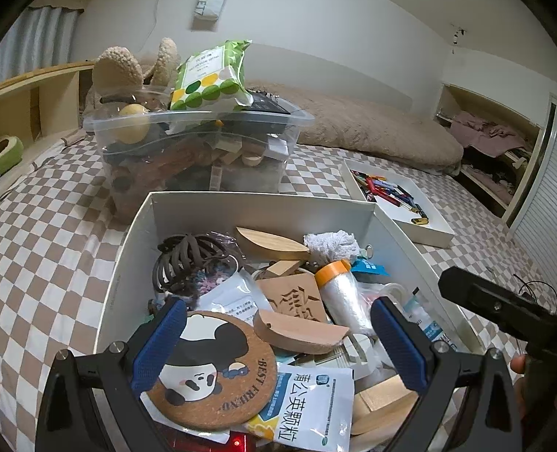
(1) how far is the round cork panda coaster at [213, 369] from the green wipes pack at [209, 79] in real life
Report lengths in mm. Reply in plain English.
Solution: The segment joining the green wipes pack at [209, 79] and the round cork panda coaster at [213, 369] has a length of 323 mm.
(2) Say which is nearer to the lens: the surface at [386, 278] or the carved wooden block at [297, 299]. Reply in plain English.
Solution: Of the two, the surface at [386, 278] and the carved wooden block at [297, 299], the one nearest the camera is the carved wooden block at [297, 299].
(3) Which object lies further away from the lens, the round cork panda coaster at [213, 369] or the surface at [331, 208]? Reply in plain English.
Solution: Comparing the surface at [331, 208] and the round cork panda coaster at [213, 369], the more distant object is the surface at [331, 208].
(4) Ranking the surface at [265, 422] and the white box at [257, 204] by distance from the camera, which comes out farther? Reply in plain English.
Solution: Measured from the camera, the farther of the surface at [265, 422] and the white box at [257, 204] is the white box at [257, 204].
(5) The green wipes pack at [209, 79] and the surface at [124, 298]: which one is nearer to the camera? Reply in plain English.
Solution: Comparing the green wipes pack at [209, 79] with the surface at [124, 298], the nearer to the camera is the surface at [124, 298].
(6) Quick one: depth of the surface at [290, 214] in mm? Reply in plain English.
Solution: The camera depth at the surface at [290, 214] is 288 mm.
